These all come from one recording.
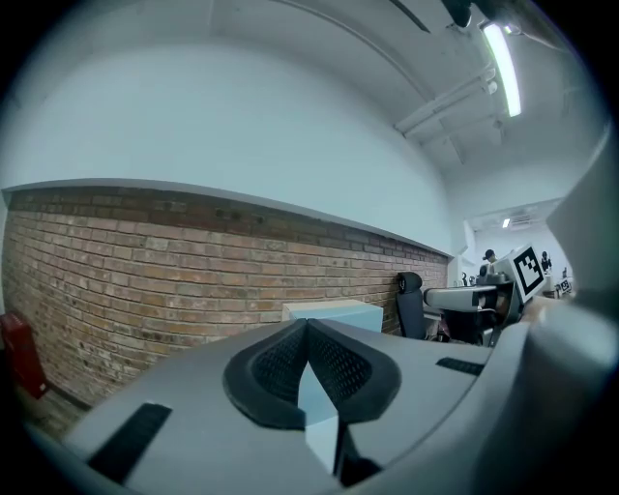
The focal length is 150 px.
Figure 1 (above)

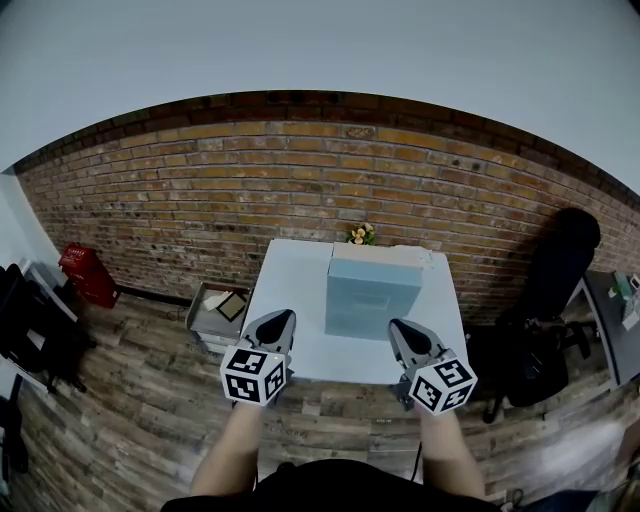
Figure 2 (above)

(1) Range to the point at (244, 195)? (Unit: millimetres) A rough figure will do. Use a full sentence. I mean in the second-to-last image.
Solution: The point at (244, 195) sits 537 mm from the camera.
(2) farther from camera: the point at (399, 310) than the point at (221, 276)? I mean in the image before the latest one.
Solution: Yes
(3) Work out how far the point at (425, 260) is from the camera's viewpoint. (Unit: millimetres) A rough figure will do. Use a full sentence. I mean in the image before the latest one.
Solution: The distance from the camera to the point at (425, 260) is 1448 mm.
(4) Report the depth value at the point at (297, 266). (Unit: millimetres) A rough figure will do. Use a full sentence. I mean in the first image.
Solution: The scene depth at the point at (297, 266) is 737 mm.
